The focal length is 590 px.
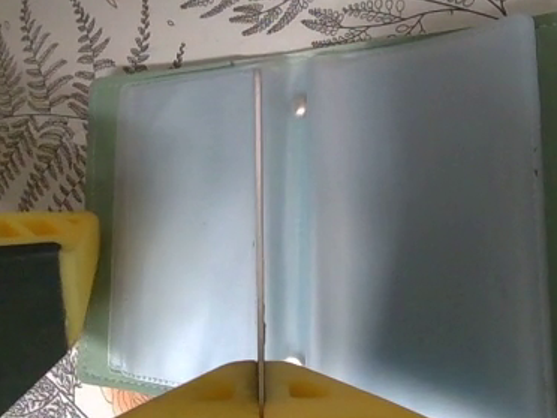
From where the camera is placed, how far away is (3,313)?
146mm

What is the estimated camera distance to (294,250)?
0.162 m

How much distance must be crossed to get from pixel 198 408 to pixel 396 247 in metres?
0.081

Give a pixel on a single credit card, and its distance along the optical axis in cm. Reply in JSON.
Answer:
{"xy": [258, 228], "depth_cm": 16.4}

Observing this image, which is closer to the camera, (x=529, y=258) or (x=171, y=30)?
(x=529, y=258)

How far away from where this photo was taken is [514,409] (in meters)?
0.130

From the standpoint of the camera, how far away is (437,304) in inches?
5.48

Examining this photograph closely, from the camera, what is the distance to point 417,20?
5.97 inches

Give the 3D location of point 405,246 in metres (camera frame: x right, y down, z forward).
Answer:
(0.030, 0.009, 0.144)

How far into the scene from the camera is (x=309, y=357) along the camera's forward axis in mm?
158

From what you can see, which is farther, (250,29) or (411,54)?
(250,29)

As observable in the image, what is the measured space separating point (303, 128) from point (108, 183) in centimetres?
8.1

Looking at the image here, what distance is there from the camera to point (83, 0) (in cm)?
22.0

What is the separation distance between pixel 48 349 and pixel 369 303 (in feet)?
0.292

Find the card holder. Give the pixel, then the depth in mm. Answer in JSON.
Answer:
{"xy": [428, 228], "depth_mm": 141}

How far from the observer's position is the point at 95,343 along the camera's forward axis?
0.206 metres

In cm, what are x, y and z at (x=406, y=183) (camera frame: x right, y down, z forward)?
(3.1, -0.6, 14.4)

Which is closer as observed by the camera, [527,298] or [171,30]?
[527,298]

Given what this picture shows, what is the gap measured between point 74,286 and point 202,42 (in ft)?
0.285
